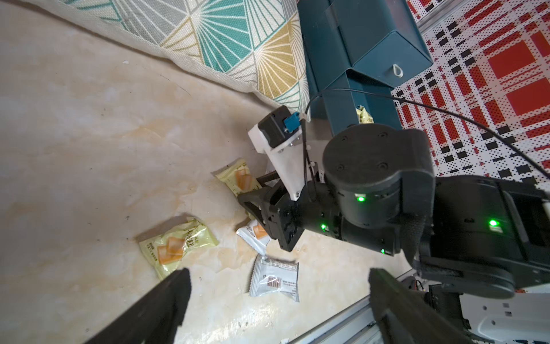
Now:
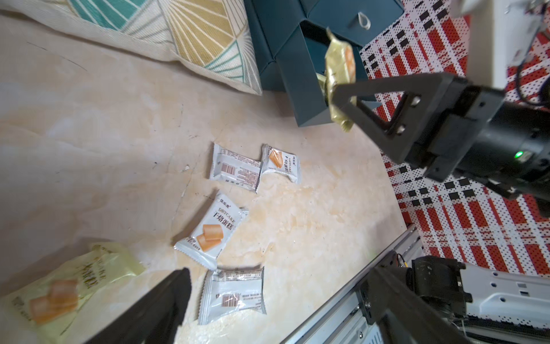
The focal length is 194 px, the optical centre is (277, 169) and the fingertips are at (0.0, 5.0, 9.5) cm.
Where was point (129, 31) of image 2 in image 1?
[230, 73]
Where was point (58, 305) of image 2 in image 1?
[172, 254]
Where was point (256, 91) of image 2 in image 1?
[306, 118]
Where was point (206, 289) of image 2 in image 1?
[256, 269]
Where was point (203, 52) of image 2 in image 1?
[275, 89]
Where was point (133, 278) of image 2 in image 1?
[209, 248]
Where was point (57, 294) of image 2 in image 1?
[172, 246]
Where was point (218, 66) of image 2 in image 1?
[283, 99]
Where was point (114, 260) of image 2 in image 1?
[203, 231]
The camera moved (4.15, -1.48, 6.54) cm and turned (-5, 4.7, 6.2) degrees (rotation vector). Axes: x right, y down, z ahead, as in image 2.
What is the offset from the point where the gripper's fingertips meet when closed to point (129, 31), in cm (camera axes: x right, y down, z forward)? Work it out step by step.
Match in image 1: (230, 73)
Lens distortion: small
Without the rotation = (230, 73) rotated by (5, -4.7, -6.2) degrees = (198, 55)
Parallax in x = 198 - 129 = 69 px
Pixels from centre = 198 - 277 = -79 px
Depth = (focal length * move right - pixels from centre * move ahead) / parallax = (194 * 4.15 - (-79) * 6.54) / 69 = (805.1 - (-516.66)) / 69 = 1321.76 / 69 = 19.2 cm
Right of the camera: about -14.8 cm
Down from the camera: about -13.0 cm
Offset = (right, down, depth) - fingertips = (-14.8, -13.0, 19.2) - (0.0, 5.0, 9.5) = (-14.8, -18.0, 9.7) cm
Between the fingers? no
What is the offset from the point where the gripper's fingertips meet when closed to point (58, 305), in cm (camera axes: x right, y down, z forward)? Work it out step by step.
Match in image 1: (172, 254)
Lens distortion: small
Without the rotation = (172, 254) rotated by (5, -4.7, -6.2) degrees = (164, 250)
Parallax in x = 164 - 58 = 106 px
Pixels from centre = 164 - 277 = -113 px
Depth = (focal length * move right - pixels from centre * move ahead) / parallax = (194 * 4.15 - (-113) * 6.54) / 106 = (805.1 - (-739.02)) / 106 = 1544.12 / 106 = 14.6 cm
Right of the camera: about -16.6 cm
Down from the camera: about 9.6 cm
Offset = (right, down, depth) - fingertips = (-16.6, 9.6, 14.6) - (0.0, 5.0, 9.5) = (-16.6, 4.6, 5.1) cm
Between the fingers? no
